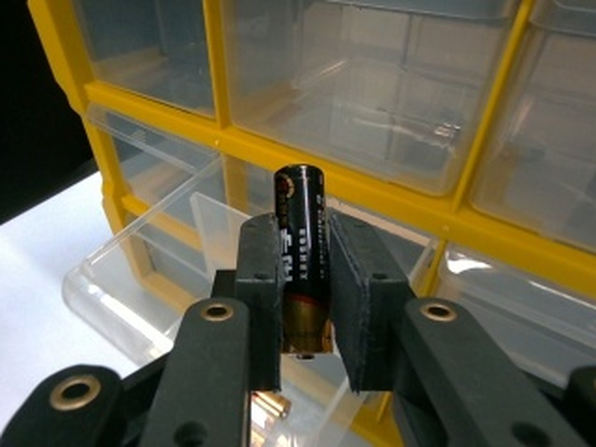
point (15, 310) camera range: 38 cm.
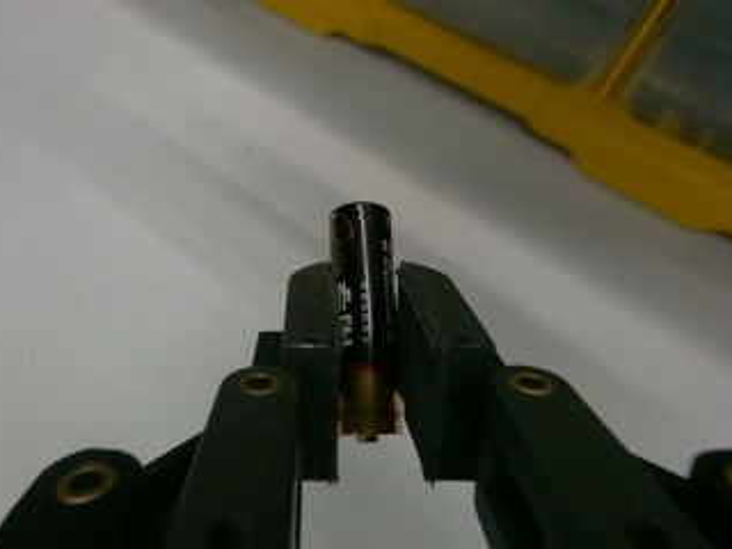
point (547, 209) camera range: 21 cm.
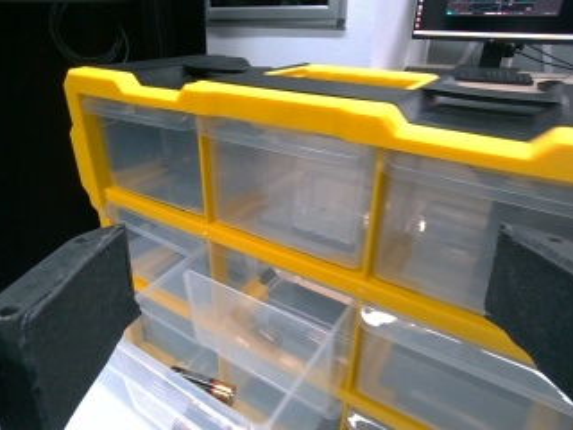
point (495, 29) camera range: 142 cm.
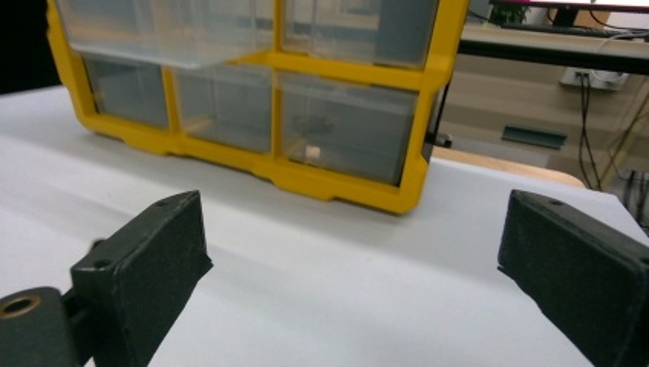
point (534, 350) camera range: 17 cm.
